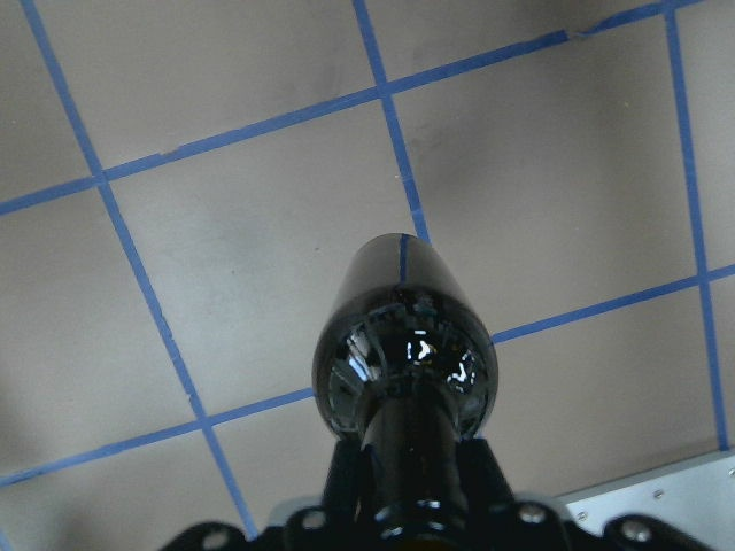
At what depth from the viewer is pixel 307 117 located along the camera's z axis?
431 mm

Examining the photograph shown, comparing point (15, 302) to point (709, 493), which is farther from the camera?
point (709, 493)

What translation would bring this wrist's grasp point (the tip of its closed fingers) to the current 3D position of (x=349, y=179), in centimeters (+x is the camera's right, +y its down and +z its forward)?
(-3.2, -13.8, 28.6)

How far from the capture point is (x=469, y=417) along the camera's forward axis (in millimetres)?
187

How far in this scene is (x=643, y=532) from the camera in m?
0.103

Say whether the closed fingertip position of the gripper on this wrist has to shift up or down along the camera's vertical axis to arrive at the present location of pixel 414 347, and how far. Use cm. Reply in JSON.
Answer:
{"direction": "up", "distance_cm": 3.4}

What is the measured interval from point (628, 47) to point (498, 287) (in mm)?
223

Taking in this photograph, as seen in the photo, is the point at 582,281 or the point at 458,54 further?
the point at 582,281

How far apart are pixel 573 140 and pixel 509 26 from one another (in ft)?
0.350

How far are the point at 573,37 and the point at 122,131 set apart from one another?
370 millimetres

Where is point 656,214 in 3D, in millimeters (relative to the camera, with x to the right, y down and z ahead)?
(249, -51, 467)

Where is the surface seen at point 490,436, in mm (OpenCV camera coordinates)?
(114, 162, 520)

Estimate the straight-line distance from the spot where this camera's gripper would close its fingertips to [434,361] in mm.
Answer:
37

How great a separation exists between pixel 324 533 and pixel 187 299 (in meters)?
0.393

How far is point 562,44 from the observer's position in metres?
0.425

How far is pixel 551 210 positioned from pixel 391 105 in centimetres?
16.6

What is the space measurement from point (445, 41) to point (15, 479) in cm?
56.1

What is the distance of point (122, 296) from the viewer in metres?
0.463

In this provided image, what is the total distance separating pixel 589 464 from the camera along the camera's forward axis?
1.754 ft

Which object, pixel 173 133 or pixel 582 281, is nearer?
pixel 173 133

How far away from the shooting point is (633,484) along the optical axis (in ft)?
1.754

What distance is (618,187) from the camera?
459mm

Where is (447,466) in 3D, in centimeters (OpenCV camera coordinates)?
(1.8, 4.7, 12.8)

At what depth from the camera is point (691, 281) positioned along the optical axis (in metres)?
0.487

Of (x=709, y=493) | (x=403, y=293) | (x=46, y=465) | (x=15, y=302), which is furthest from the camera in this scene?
(x=709, y=493)

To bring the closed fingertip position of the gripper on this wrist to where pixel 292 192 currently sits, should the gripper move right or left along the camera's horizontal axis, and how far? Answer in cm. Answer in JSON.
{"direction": "left", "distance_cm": 8.0}

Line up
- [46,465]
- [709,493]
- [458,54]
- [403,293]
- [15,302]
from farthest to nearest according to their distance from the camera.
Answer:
[709,493], [46,465], [15,302], [458,54], [403,293]
